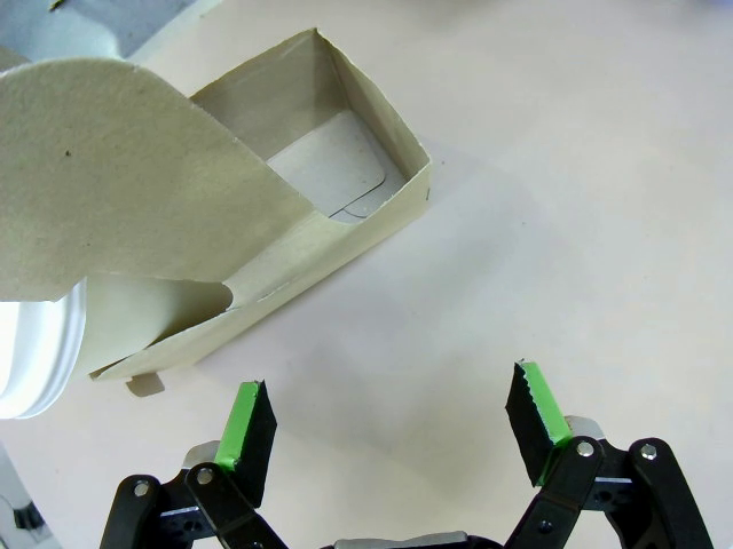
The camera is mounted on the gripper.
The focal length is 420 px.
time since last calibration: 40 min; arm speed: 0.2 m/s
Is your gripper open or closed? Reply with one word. Open
Find the distance between the cardboard carrier at (367, 228) and the camera. Use inches. 7.7 in
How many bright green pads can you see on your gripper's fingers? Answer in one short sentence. There are two bright green pads.
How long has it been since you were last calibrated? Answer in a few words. 40 minutes
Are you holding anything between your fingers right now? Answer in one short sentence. No, there is nothing between my fingers.
